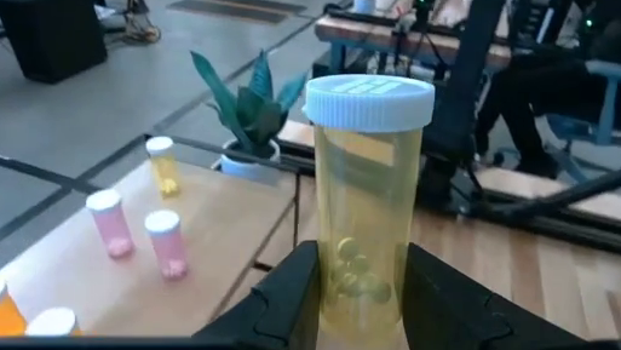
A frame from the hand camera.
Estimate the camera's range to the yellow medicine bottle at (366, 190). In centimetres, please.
8.6
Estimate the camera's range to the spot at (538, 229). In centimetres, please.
62.5
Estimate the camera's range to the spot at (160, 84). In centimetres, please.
308.9
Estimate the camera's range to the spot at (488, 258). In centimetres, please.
58.2
